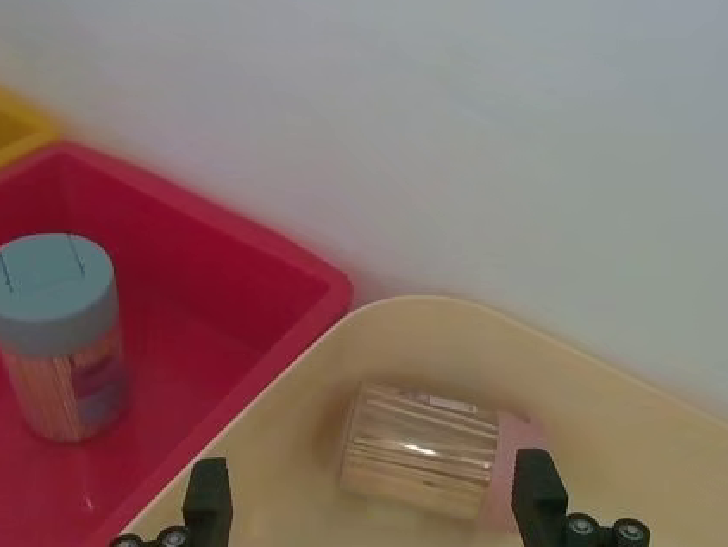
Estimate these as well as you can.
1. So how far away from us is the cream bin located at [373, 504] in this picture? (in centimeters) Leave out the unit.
28.4
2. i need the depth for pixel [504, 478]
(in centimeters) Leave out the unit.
25.6
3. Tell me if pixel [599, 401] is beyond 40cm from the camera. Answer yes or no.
No.
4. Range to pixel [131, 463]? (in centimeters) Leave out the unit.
28.1
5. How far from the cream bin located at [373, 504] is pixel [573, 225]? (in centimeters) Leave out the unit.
14.1
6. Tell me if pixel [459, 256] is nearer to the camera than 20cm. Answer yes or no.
No.
